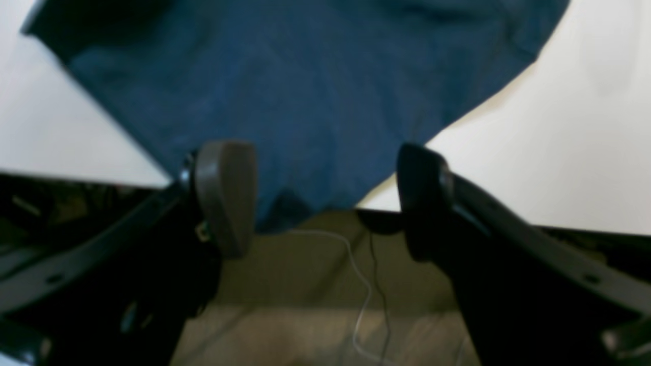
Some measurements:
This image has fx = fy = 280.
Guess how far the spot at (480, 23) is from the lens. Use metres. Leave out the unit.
0.155

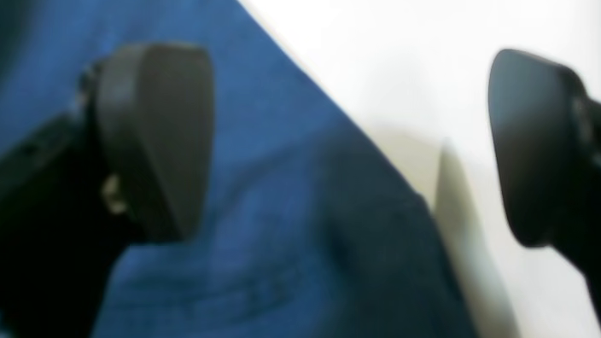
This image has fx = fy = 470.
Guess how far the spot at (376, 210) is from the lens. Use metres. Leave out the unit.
0.143

